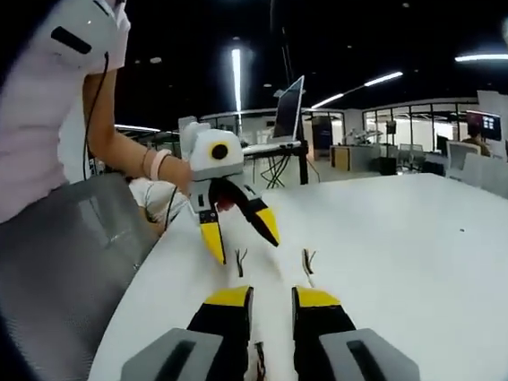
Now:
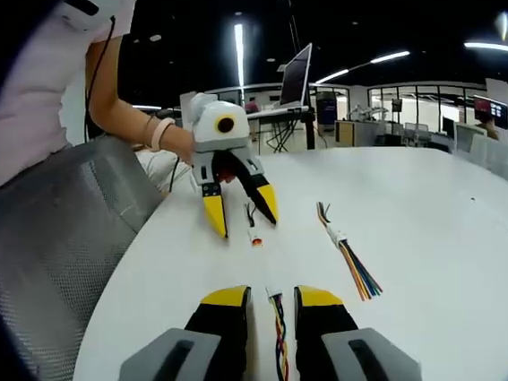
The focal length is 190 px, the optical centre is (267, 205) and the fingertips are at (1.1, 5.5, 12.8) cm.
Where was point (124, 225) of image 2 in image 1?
[124, 262]
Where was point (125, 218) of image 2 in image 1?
[126, 255]
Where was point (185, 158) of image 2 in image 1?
[182, 188]
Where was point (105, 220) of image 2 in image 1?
[106, 257]
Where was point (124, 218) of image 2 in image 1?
[124, 255]
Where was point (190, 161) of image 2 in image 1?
[187, 191]
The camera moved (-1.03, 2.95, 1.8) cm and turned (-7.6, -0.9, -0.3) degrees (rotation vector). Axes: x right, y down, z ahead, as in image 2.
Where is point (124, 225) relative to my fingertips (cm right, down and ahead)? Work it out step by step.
Match in image 1: (124, 262)
Lens distortion: too large to triangulate
Depth by eye ≈ 23.0 cm
Right of the camera ≈ -22.1 cm
Down from the camera ≈ 3.1 cm
Offset = (right, down, depth) − fingertips = (-22.1, 3.1, 23.0) − (1.1, 5.5, 12.8) = (-23.2, -2.4, 10.2) cm
Between the fingers? no
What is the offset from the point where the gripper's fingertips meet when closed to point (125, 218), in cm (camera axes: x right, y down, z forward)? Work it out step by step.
Match in image 1: (126, 255)
Lens distortion: too large to triangulate
Depth by eye ≈ 23.9 cm
Right of the camera ≈ -22.4 cm
Down from the camera ≈ 2.1 cm
Offset = (right, down, depth) − fingertips = (-22.4, 2.1, 23.9) − (1.1, 5.5, 12.8) = (-23.5, -3.4, 11.1) cm
Between the fingers? no
